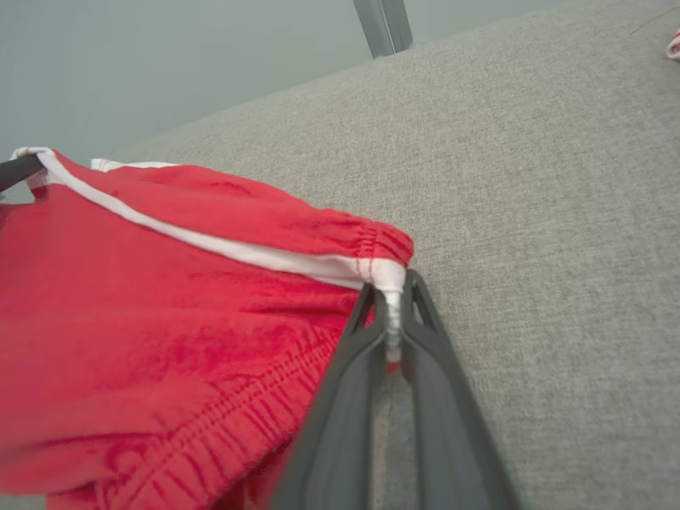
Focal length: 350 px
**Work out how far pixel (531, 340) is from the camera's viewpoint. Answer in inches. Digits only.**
4

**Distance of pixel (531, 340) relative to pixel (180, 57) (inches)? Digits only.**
26

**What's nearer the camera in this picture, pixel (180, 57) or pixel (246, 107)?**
pixel (246, 107)

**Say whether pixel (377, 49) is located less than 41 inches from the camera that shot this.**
Yes.

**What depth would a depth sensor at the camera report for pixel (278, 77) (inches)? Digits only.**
23

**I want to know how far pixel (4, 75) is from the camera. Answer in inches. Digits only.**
25

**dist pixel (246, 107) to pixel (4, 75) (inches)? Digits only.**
24

